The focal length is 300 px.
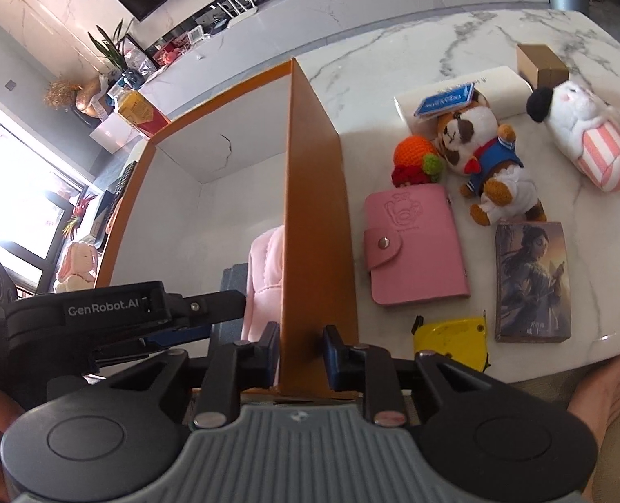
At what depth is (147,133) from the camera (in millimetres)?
568

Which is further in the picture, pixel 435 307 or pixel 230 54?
pixel 230 54

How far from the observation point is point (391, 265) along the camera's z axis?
23.1cm

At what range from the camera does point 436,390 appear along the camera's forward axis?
66 mm

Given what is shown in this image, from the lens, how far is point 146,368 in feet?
0.24

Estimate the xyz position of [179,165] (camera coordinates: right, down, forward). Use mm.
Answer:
(-178, -118, 381)

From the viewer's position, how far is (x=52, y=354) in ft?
0.30

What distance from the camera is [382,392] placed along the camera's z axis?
0.07 metres

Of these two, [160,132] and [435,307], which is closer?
[435,307]

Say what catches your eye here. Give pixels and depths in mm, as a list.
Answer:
- pink card wallet [415, 249]: 228 mm
- counter [429, 37]: 383 mm

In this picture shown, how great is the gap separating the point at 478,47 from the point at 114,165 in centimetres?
252.7

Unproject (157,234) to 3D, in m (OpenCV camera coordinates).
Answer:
(-0.187, -0.022, 0.344)

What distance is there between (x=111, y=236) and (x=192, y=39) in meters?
1.95

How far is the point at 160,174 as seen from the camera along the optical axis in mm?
361

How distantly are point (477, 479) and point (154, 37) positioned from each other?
2.40 m

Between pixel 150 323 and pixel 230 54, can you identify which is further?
pixel 230 54

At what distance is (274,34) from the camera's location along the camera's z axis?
1401 mm

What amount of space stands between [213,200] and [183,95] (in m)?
1.83
